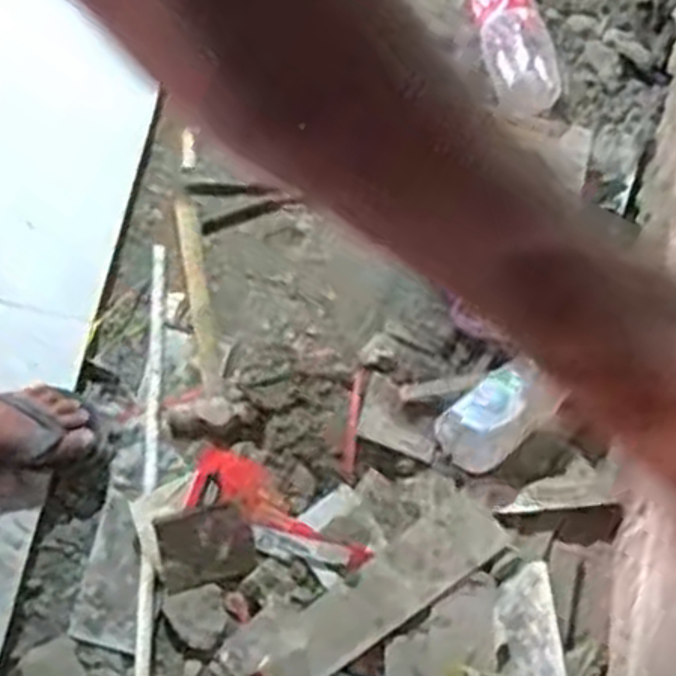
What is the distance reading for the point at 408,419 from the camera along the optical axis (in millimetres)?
1346

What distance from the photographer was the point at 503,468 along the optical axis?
52.31 inches

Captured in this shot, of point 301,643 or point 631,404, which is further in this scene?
point 301,643

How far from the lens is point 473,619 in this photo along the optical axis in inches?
50.29

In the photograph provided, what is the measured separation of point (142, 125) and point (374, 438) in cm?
54.4

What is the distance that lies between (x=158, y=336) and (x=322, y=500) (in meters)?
0.30

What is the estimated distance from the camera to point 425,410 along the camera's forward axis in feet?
4.43

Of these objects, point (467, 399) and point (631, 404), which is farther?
point (467, 399)

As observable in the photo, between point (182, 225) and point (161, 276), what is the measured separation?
7.7 centimetres

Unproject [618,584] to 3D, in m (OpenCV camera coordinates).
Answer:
(0.329, 0.292, 1.269)

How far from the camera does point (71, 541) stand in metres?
1.27

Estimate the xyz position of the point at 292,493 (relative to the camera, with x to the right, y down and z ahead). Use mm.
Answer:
(-57, 194, 1298)

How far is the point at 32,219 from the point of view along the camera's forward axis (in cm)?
137.9

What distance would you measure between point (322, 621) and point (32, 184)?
69.9cm

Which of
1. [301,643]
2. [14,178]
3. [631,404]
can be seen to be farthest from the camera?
[14,178]

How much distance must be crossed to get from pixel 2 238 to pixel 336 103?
113.1 centimetres

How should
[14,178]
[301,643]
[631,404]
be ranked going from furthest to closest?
1. [14,178]
2. [301,643]
3. [631,404]

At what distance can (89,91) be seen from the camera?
1.45m

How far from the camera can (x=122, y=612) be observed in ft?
4.10

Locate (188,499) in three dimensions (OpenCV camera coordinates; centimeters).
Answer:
(-18.5, 20.0, 127.6)

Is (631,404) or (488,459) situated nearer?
(631,404)

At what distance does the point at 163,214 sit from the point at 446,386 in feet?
1.45

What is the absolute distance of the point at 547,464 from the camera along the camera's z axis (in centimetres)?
133.4
